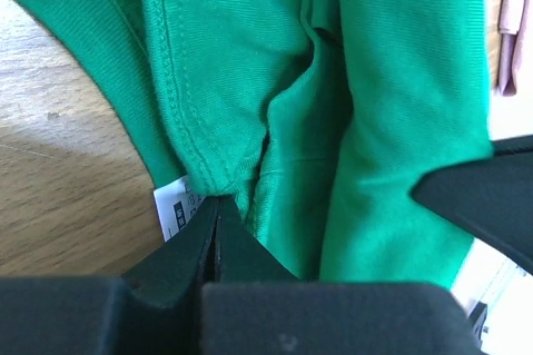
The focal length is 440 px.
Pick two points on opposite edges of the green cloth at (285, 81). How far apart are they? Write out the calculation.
Physical span ≈ 9.8 cm
Endpoints: (96, 81), (486, 81)
Span in pixels = 486 − 96 = 390 px
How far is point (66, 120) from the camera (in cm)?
11.1
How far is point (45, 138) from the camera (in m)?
0.11
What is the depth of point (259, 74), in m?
0.14
